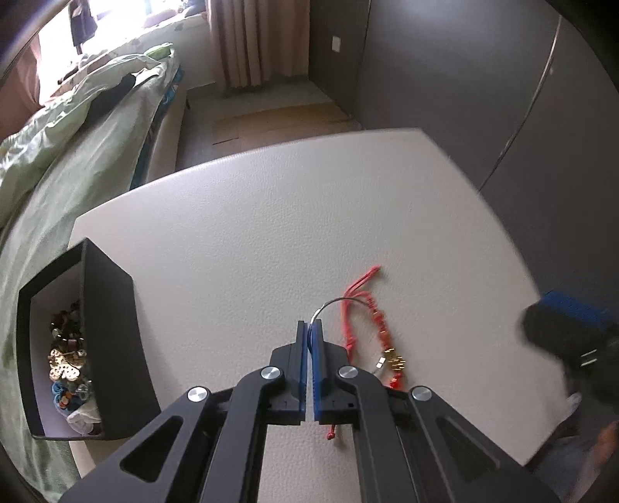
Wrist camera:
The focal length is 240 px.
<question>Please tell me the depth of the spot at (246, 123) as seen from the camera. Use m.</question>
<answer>Somewhere near 1.00 meters.</answer>
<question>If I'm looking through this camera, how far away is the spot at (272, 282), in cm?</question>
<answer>I'd say 15 centimeters.</answer>
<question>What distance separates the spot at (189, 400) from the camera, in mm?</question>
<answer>61 millimeters from the camera.</answer>
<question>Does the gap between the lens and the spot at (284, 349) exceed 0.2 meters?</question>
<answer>No.</answer>
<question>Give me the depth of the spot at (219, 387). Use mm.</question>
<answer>It's 119 millimeters away.</answer>
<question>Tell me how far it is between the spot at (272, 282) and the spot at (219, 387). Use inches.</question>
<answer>3 inches</answer>
